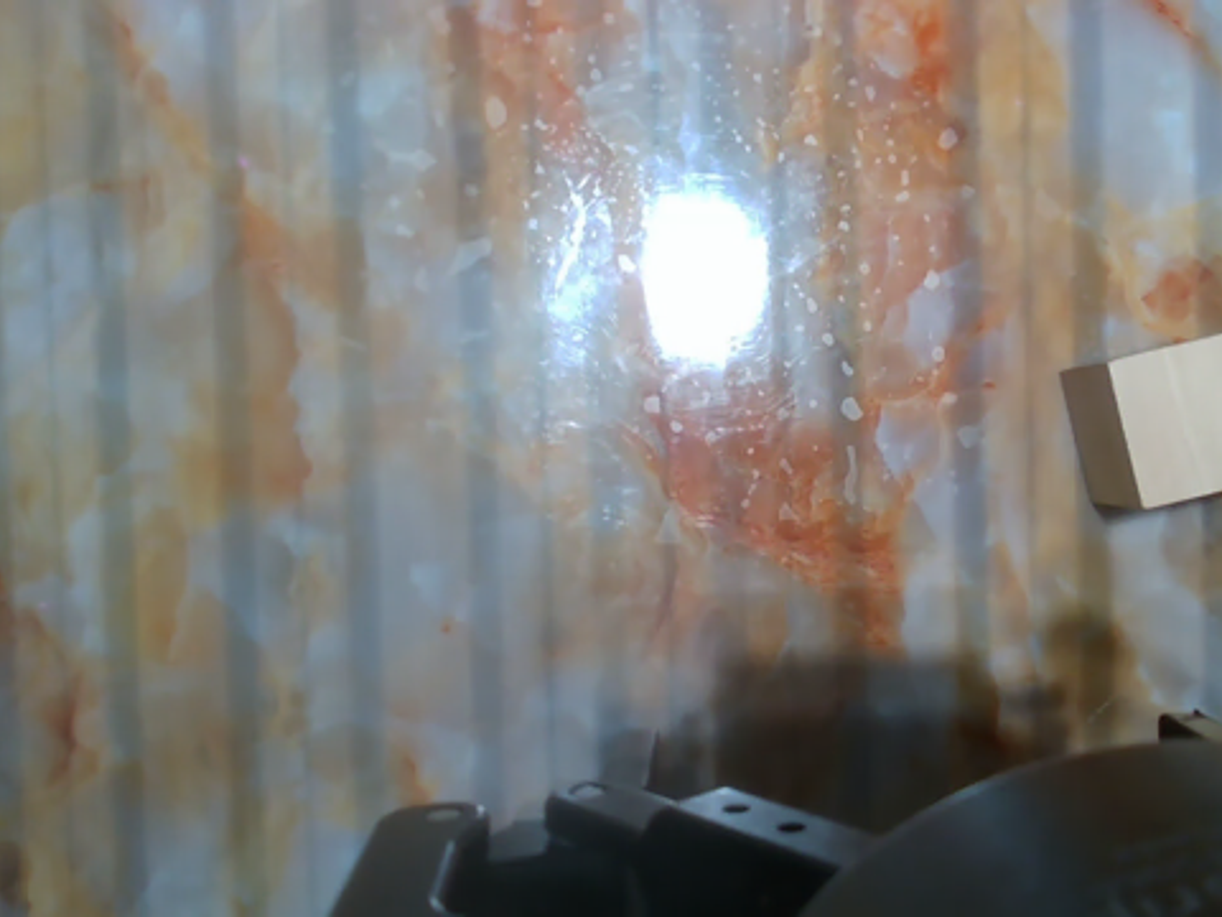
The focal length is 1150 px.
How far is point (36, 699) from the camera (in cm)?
43.0
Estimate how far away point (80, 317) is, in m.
0.427
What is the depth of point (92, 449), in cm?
42.8
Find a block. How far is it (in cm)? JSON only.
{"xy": [1167, 406], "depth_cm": 37.9}
